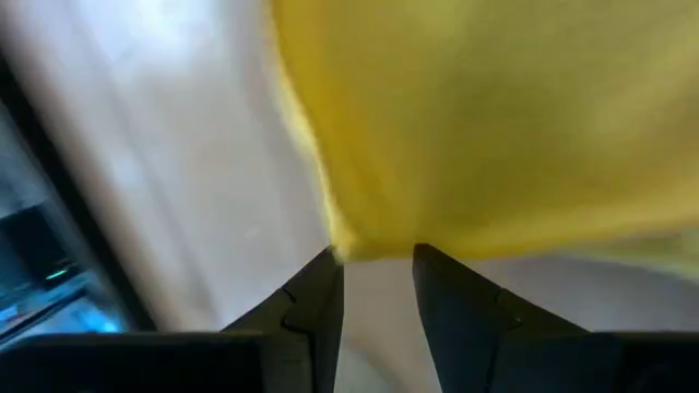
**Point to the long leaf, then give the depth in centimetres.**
No long leaf in view, so I can't say.

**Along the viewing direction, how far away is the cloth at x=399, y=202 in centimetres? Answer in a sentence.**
The camera sees the cloth at x=399, y=202 at a depth of 12.2 centimetres.

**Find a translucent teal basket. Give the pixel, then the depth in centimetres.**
I don't see the translucent teal basket anywhere in the frame.

